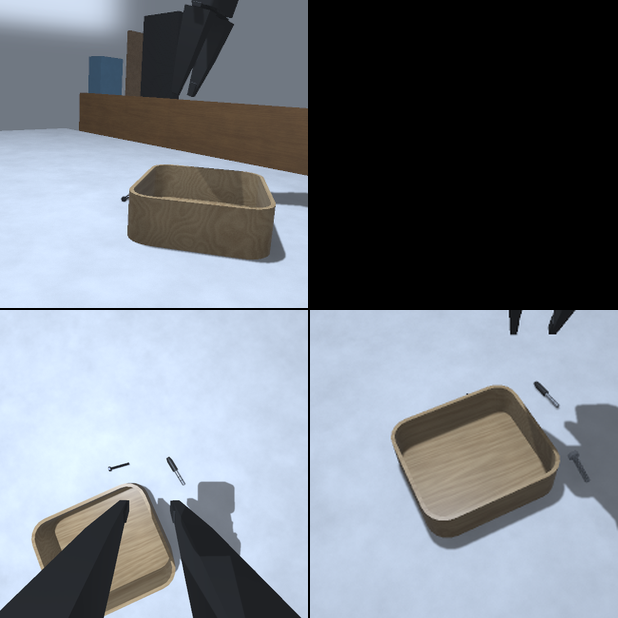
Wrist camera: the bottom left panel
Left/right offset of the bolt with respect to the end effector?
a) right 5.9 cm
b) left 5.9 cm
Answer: b
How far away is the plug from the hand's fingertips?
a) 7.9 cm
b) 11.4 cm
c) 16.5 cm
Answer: c
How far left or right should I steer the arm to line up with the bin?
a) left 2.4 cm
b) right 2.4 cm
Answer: a
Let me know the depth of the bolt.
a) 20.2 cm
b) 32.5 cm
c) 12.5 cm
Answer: b
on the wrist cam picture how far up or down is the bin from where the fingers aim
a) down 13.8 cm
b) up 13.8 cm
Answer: a
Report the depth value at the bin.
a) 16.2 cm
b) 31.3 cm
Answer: b
